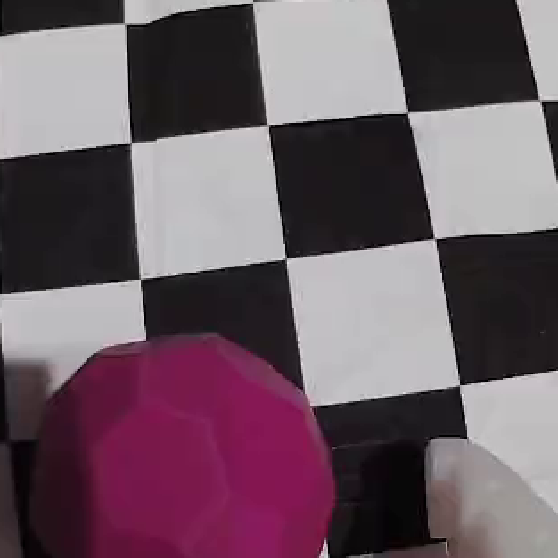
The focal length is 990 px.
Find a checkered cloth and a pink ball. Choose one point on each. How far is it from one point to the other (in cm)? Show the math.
Checkered cloth: at (485, 152), depth ≈ 13.6 cm
Pink ball: at (186, 482), depth ≈ 9.0 cm
Gap across the image ≈ 5.1 cm
Depth gap = 13.6 − 9.0 = 4.6 cm
Straight-line distance = √(gap across the image² + depth gap²) = √(5.1² + 4.6²) = 6.9 cm
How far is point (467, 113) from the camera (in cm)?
13.7
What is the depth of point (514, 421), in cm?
12.6
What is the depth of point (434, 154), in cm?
13.5
